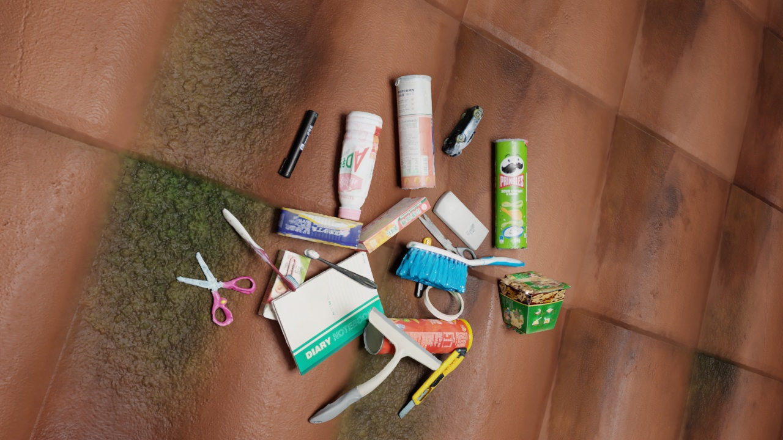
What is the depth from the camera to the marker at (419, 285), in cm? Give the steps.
Opposite edges: (427, 237), (418, 297)
Actual size parallel to the image plane ≈ 12.5 cm
Apparent size = √((427 - 418)² + (297 - 237)²) = 61 px
Focal length ≈ 560 px
Depth = focal length · actual size / apparent size = 560 · 12.5 / 61 = 114.8 cm
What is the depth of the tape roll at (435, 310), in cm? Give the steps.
Opposite edges: (422, 298), (464, 307)
Actual size parallel to the image plane ≈ 8.6 cm
Apparent size = √((464 - 422)² + (307 - 298)²) = 43 px
Depth = focal length · actual size / apparent size = 560 · 8.6 / 43 = 112.0 cm
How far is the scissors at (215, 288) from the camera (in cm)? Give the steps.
Opposite edges: (176, 278), (233, 320)
Actual size parallel to the image plane ≈ 12.0 cm
Apparent size = √((233 - 176)² + (320 - 278)²) = 71 px
Depth = focal length · actual size / apparent size = 560 · 12.0 / 71 = 94.6 cm
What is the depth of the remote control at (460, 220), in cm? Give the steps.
Opposite edges: (439, 198), (482, 242)
Actual size parallel to the image plane ≈ 12.9 cm
Apparent size = √((482 - 439)² + (242 - 198)²) = 62 px
Depth = focal length · actual size / apparent size = 560 · 12.9 / 62 = 116.5 cm
